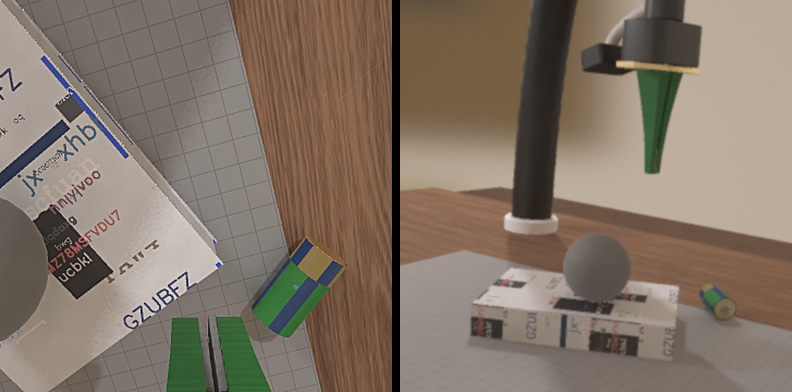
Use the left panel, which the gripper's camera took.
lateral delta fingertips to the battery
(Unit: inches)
2.3 in to the right
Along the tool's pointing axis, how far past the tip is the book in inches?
4.7 in
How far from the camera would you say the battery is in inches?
10.0 in
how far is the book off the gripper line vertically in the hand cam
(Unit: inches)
1.0 in up
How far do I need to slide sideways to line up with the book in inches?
3.2 in to the left
